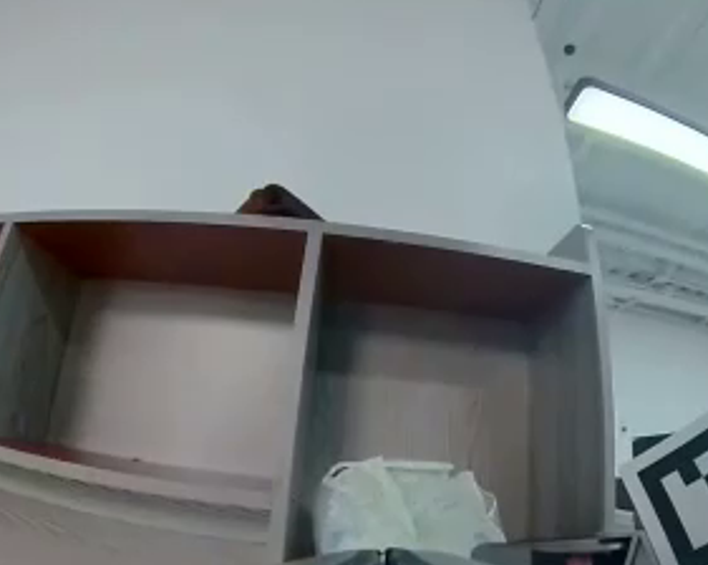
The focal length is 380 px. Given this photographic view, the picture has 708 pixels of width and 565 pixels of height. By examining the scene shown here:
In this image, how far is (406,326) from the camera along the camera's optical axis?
1.416 feet

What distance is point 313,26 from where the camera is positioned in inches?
27.60

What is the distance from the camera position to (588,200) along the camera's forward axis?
264.8cm

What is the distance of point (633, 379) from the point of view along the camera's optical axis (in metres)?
3.275

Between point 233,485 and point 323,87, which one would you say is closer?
point 233,485

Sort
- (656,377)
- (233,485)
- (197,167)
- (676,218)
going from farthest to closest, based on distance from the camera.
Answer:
(656,377) → (676,218) → (197,167) → (233,485)

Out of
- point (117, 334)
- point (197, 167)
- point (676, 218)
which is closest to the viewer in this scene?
point (117, 334)

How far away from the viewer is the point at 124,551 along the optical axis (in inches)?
11.95

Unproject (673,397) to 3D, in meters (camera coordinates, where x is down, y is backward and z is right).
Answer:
(1.088, -3.192, 3.468)

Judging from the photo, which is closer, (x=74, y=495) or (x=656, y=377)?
(x=74, y=495)

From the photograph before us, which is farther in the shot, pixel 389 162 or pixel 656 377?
pixel 656 377

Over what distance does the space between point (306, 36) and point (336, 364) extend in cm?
61.9

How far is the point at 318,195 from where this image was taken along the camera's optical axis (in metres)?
0.515

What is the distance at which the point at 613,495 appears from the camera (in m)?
0.236

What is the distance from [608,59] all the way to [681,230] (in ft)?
6.241

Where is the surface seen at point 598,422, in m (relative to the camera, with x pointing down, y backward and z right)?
(0.112, -0.269, 0.208)

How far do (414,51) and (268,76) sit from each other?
10.48 inches

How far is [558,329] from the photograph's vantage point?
36.5cm

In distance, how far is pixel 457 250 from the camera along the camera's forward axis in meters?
0.324

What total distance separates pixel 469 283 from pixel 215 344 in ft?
0.929

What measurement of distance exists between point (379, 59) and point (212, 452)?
672 mm

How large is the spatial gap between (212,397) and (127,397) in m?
0.104

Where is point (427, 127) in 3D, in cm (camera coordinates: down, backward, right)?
(-24.3, -58.4, 10.9)
